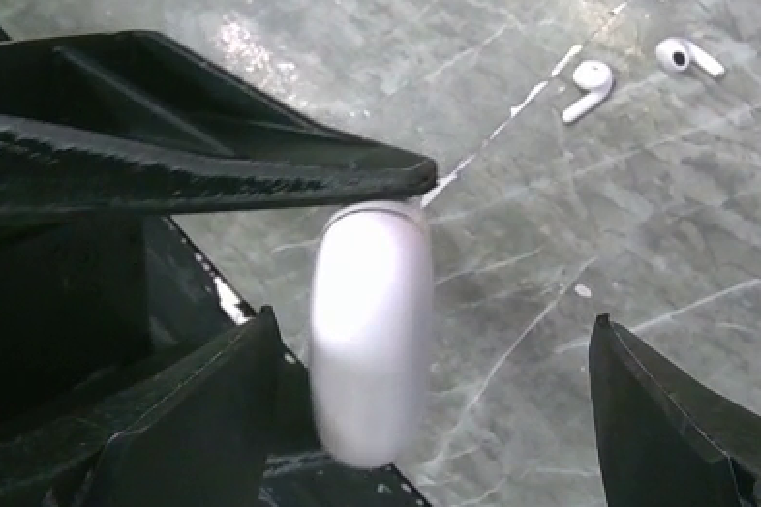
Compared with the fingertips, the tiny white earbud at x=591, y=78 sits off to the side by 0.065 metres right.
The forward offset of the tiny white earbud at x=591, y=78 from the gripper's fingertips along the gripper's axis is 0.201 metres.
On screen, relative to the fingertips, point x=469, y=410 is lower.
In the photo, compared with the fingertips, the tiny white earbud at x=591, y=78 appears higher.
